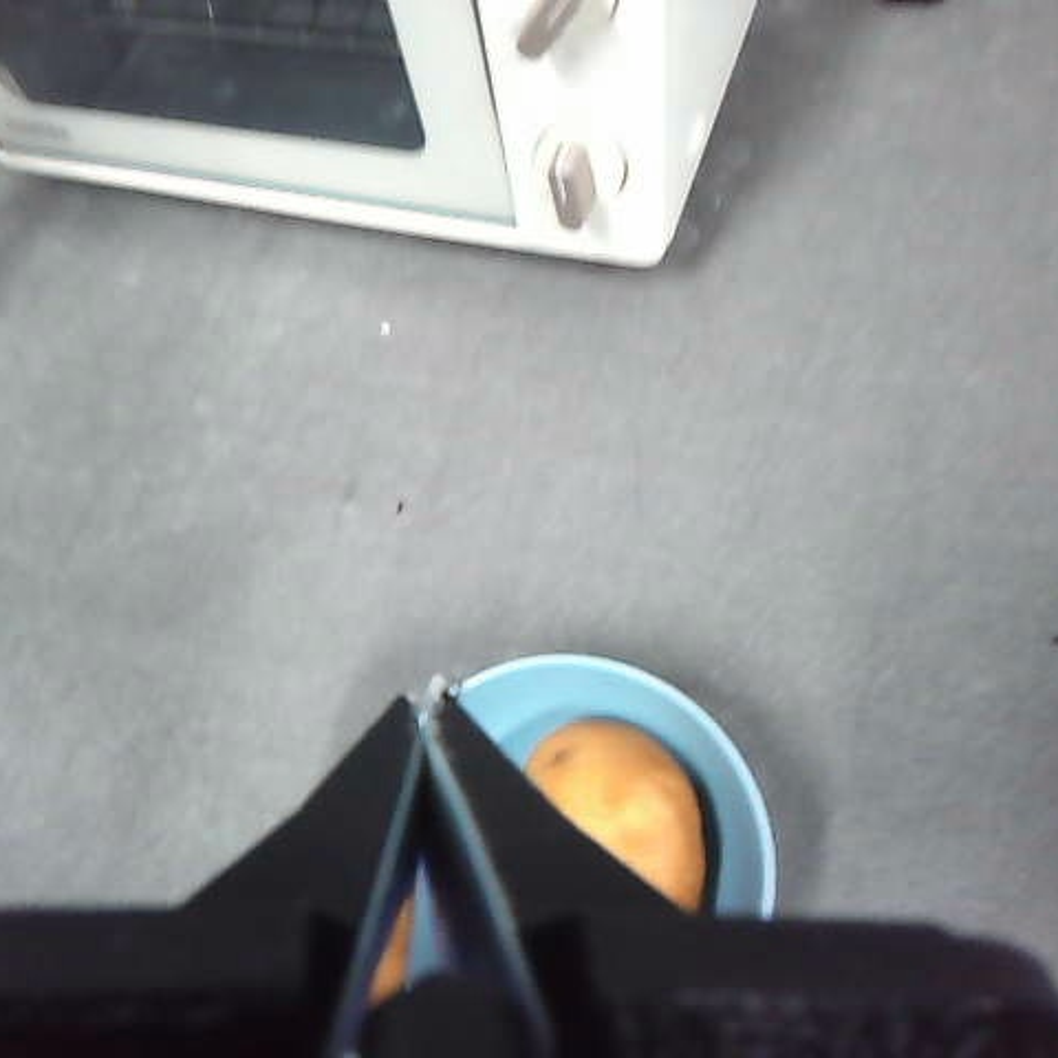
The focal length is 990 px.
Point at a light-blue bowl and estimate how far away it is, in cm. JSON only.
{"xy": [519, 699], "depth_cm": 33.5}
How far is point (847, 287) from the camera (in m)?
0.430
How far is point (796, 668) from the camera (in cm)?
36.2
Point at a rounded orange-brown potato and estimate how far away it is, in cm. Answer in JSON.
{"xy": [613, 781], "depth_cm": 30.1}
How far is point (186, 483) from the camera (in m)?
0.451
